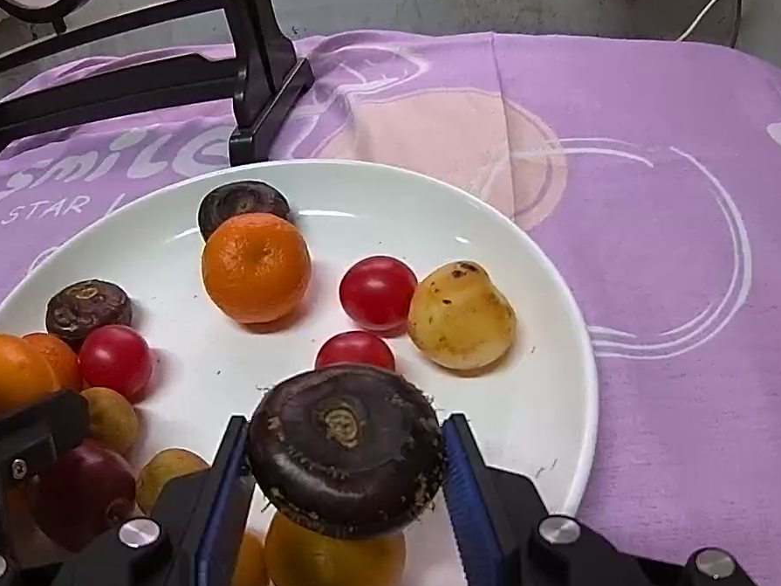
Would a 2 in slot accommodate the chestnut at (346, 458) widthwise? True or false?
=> true
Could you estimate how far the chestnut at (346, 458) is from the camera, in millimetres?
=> 103
